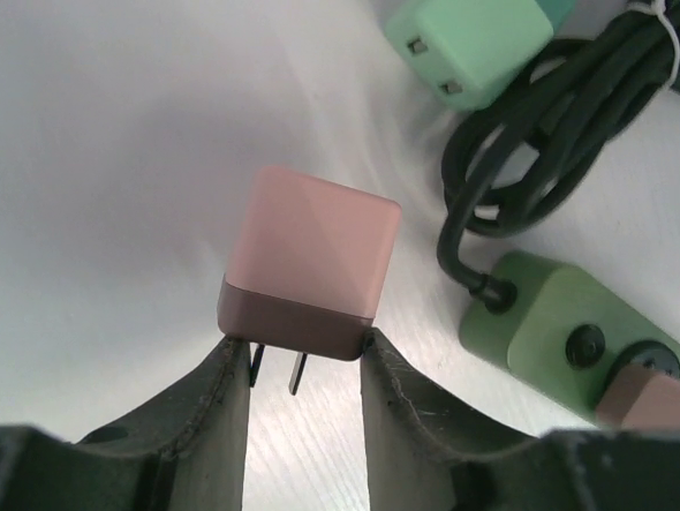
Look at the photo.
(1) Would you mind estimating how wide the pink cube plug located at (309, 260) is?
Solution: 3.9 centimetres.
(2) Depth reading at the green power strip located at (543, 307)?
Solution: 17.2 centimetres.
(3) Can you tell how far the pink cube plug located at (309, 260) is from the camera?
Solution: 12.5 centimetres.
